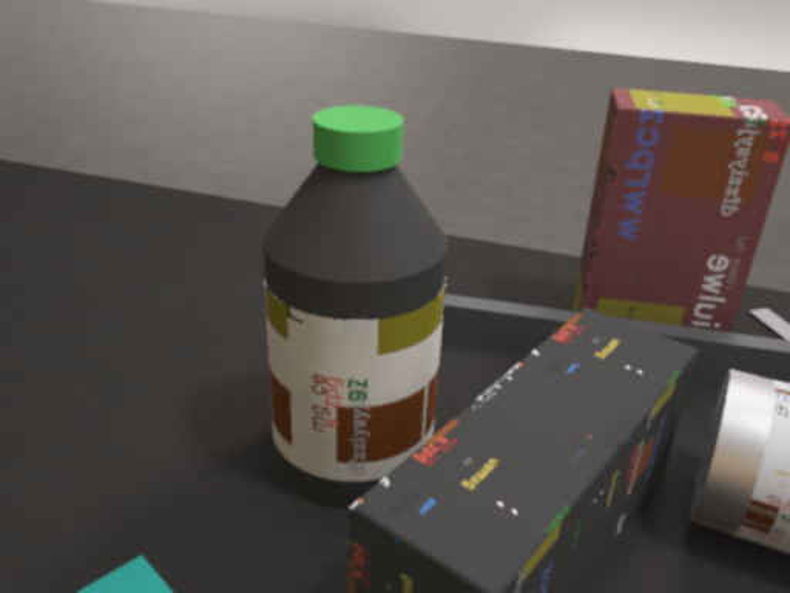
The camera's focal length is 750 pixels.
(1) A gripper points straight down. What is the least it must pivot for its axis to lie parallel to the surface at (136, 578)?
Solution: 90 deg
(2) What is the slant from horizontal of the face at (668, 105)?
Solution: 2 deg
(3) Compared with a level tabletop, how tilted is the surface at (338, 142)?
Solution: 90 deg
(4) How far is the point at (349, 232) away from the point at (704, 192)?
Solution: 7.8 inches
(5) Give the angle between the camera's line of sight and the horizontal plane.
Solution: 30 deg
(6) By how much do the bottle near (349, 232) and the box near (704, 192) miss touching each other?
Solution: 4.6 inches
